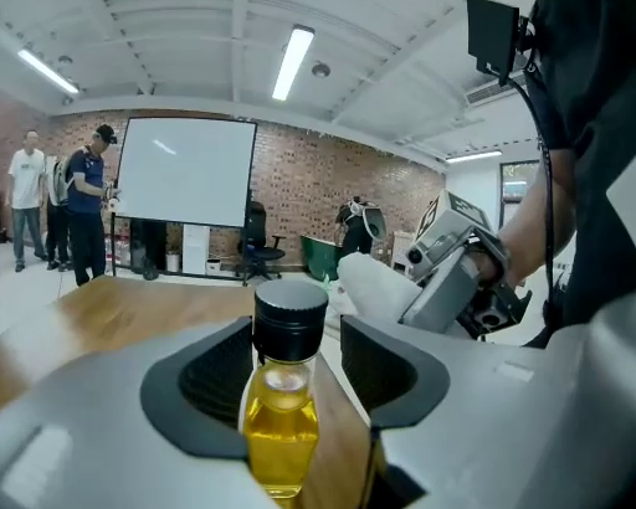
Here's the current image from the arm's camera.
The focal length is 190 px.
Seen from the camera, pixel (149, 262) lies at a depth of 6.3 feet.
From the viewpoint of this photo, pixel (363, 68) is 5.6 feet away.
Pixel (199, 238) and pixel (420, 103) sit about 13.0 feet from each other.
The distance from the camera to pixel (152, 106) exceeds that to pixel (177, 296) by 4.3 feet.
